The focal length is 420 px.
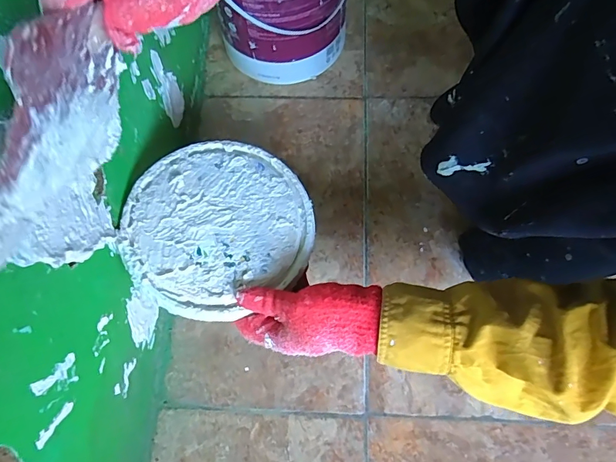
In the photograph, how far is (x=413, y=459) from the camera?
1.420 feet

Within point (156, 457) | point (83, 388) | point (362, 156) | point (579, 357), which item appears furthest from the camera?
point (362, 156)

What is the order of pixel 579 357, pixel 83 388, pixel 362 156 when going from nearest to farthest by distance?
pixel 579 357, pixel 83 388, pixel 362 156

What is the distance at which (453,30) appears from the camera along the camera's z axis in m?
0.61

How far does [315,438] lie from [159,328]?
0.689 feet

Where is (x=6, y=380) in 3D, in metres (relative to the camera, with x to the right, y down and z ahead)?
(-0.187, 0.093, 0.263)

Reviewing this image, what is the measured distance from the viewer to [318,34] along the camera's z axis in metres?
0.53

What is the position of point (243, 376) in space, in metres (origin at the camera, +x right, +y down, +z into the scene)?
(-0.071, 0.160, 0.467)

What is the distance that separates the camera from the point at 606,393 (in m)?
0.28

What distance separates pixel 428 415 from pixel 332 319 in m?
0.20

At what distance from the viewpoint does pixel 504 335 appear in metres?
0.31

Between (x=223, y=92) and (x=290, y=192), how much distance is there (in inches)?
10.19

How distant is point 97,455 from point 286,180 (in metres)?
0.30

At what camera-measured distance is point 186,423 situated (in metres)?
0.45

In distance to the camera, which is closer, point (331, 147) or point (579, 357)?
point (579, 357)

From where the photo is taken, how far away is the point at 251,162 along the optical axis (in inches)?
16.81

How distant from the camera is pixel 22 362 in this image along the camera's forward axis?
0.28 metres

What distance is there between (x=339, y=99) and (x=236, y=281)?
12.71 inches

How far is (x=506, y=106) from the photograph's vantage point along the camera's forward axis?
0.27 metres

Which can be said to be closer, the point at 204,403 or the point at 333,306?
the point at 333,306

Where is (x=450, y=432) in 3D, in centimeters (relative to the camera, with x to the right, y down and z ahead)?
(14.8, 20.9, 44.0)

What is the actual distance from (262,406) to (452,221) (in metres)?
0.31

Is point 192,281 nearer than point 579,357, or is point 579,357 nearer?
point 579,357
